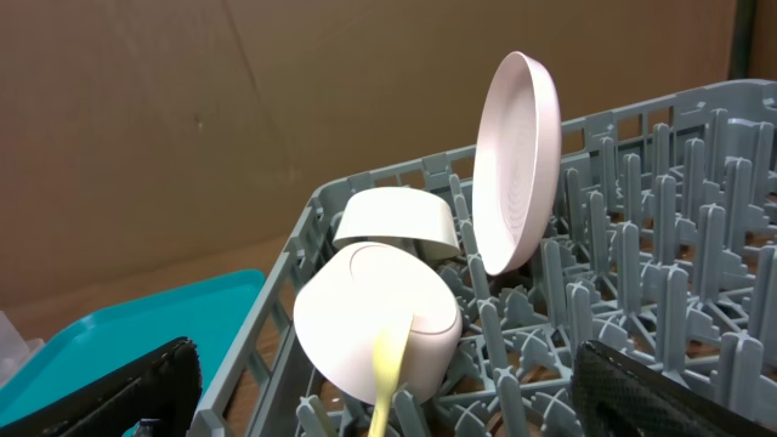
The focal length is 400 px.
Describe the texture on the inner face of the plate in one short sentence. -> It has faint, curved concentric lines.
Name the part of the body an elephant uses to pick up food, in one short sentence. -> An elephant picks up food with its trunk.
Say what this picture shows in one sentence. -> A gripper reaches toward a grey dish rack holding a pale pink plate, white bowls and a yellow utensil, with a teal tray to the left.
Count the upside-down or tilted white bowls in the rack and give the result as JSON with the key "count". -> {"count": 2}
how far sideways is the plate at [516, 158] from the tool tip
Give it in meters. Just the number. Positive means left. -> -0.117
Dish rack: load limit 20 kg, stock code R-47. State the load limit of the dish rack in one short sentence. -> The dish rack's load limit is 20 kg.
